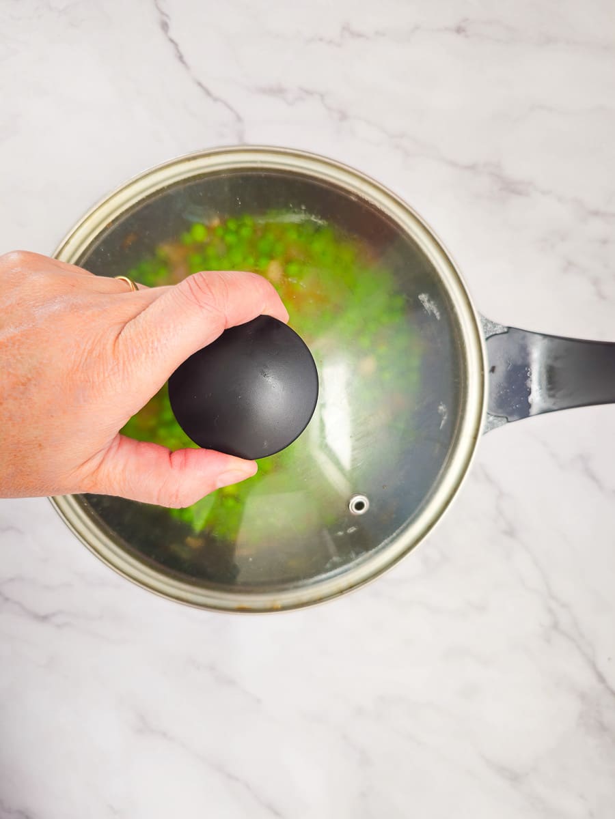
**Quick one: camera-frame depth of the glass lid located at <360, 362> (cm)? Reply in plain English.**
The glass lid located at <360, 362> sits about 34.4 centimeters away.

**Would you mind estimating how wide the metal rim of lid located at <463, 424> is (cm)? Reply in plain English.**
20.1 centimeters wide.

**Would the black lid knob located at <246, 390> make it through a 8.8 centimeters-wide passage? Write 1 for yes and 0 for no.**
1

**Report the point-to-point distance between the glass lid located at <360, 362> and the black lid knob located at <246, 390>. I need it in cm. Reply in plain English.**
Straight line: 6.3 centimeters.

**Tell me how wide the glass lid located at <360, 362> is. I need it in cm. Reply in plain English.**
About 19.5 centimeters.

